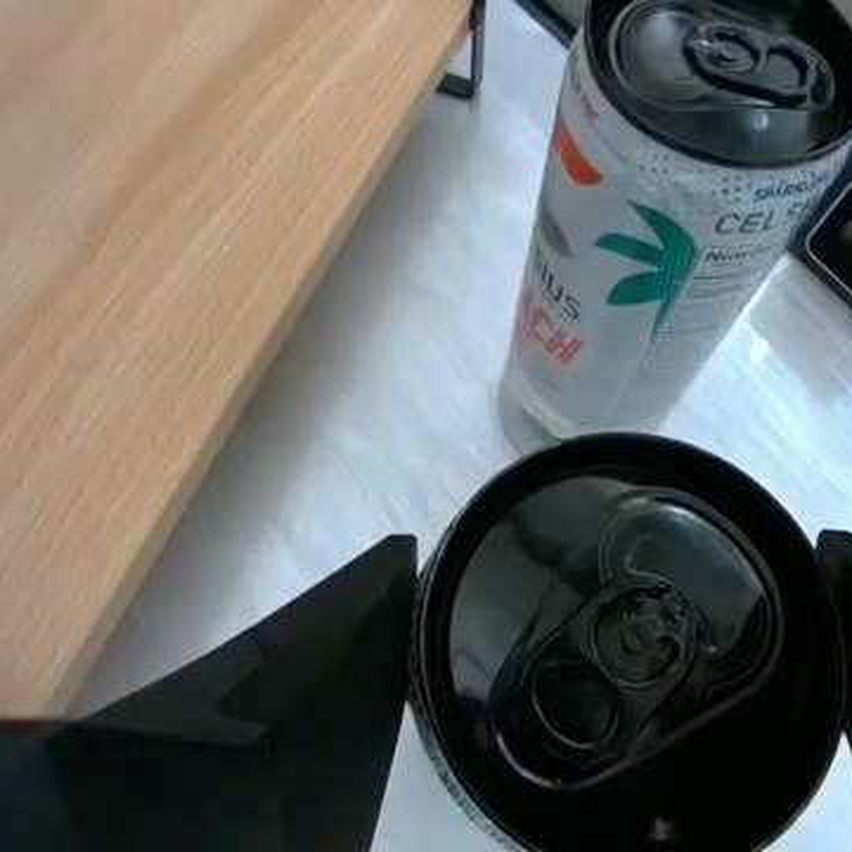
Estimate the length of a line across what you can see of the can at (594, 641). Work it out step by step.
Actual size ≈ 5.2 cm
Edge pixels: (412, 641), (841, 641)
Size in pixels = 841 - 412 = 429 px
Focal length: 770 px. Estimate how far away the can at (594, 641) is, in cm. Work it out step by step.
Depth = focal length · actual size / size in pixels = 770 · 5.2 / 429 = 9.3 cm
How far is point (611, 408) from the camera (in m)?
0.214
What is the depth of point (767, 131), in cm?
13.3
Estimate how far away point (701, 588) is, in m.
0.099
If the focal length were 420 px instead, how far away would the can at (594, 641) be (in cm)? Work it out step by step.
Depth = focal length · actual size / size in pixels = 420 · 5.2 / 429 = 5.1 cm
